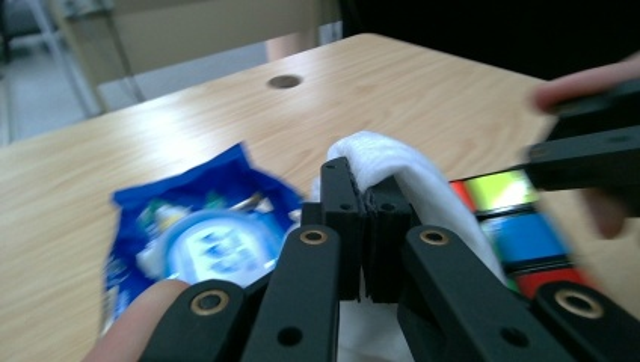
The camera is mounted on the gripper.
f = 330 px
Operator: Let me know whether the white cloth at [393, 162] is farther from the camera than 40 millimeters. (Y/N)
Robot: Y
Operator: Do you think the spot at pixel [218, 288] or the spot at pixel [619, 278] is closer to the camera?
Robot: spot at pixel [218, 288]
Operator: Compute the depth of the spot at pixel [627, 266] in camera coordinates. Use mm.
Robot: 212
Operator: 200 millimeters: is the spot at pixel [459, 196] farther than that from the camera? (Y/N)
Robot: N
Operator: Need to know how much deeper the spot at pixel [201, 68] is than the spot at pixel [30, 141]. Use mm.
Robot: 1406
